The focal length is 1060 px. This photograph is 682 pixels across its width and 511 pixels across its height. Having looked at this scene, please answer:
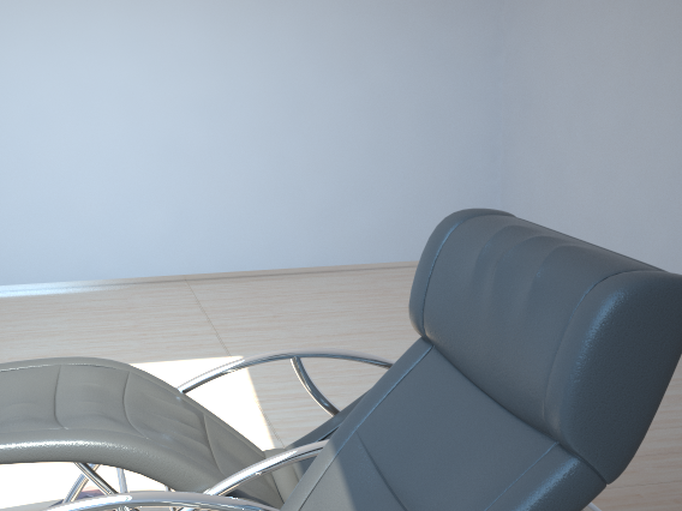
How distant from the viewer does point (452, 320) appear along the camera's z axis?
2098 mm

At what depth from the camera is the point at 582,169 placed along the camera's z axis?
6.62 metres

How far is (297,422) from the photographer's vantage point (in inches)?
180

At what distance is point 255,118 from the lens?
7252 millimetres

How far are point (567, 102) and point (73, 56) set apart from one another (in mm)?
3169

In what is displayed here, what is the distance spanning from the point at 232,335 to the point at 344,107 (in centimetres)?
217

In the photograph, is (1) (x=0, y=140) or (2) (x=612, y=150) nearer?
(2) (x=612, y=150)

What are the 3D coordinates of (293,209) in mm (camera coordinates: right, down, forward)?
(-333, -323, 7443)

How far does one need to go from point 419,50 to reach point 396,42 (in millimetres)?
177

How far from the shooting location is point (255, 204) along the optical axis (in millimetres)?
7362

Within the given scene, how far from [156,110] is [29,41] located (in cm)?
94

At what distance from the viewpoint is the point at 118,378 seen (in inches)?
117

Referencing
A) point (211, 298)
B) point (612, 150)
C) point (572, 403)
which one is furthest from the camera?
point (211, 298)

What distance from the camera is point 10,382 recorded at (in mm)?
2874

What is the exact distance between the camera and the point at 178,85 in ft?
23.2

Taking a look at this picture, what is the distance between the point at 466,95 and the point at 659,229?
2.19 metres

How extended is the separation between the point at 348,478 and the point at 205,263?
532 centimetres

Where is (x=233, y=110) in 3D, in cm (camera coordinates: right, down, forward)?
(-73, -98, 720)

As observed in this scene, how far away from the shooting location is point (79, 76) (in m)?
6.89

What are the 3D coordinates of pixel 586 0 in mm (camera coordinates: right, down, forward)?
(1450, -1514, 6453)

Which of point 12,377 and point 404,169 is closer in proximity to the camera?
point 12,377

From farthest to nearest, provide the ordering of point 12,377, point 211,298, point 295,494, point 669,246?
point 211,298
point 669,246
point 12,377
point 295,494

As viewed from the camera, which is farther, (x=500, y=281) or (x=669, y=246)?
(x=669, y=246)
